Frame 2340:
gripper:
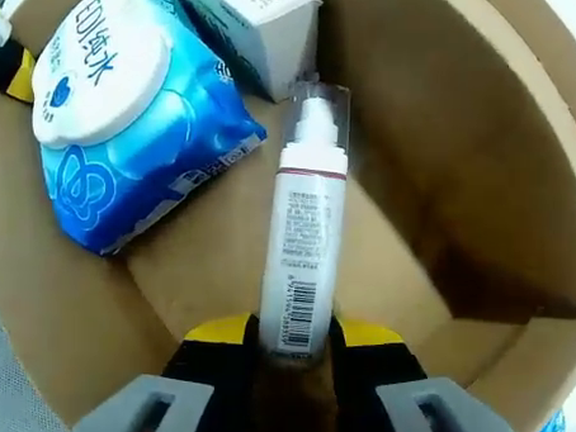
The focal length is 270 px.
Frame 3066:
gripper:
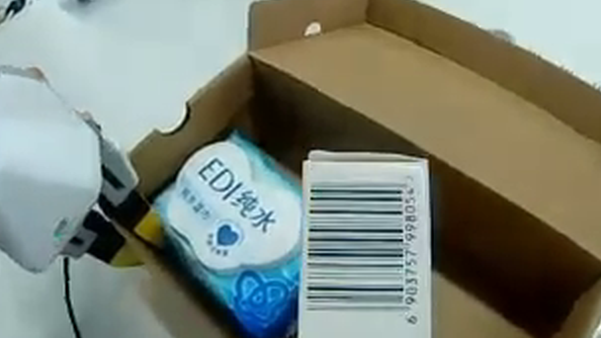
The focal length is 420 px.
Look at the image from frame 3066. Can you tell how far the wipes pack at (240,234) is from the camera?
244 mm
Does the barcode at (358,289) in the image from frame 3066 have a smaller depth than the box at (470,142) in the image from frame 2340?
nope
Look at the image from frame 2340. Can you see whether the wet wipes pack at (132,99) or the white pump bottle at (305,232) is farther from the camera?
the white pump bottle
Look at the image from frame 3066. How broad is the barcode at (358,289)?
22 mm
